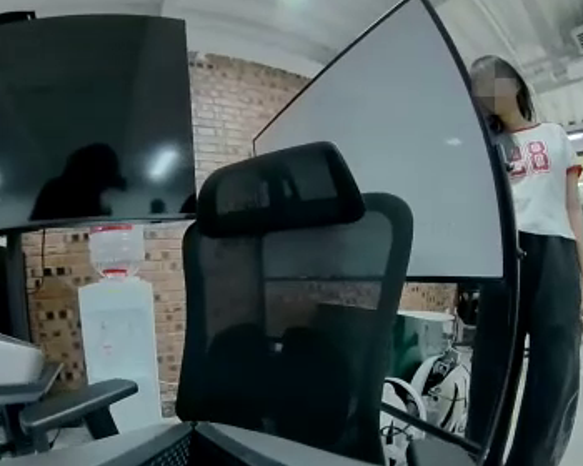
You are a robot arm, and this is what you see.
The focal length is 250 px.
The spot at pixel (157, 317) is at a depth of 1.136 meters.
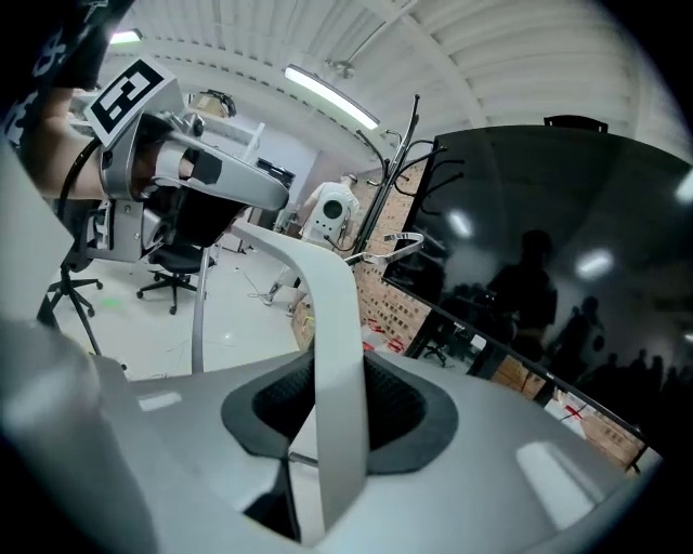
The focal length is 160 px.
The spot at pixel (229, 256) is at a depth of 2.630 meters.
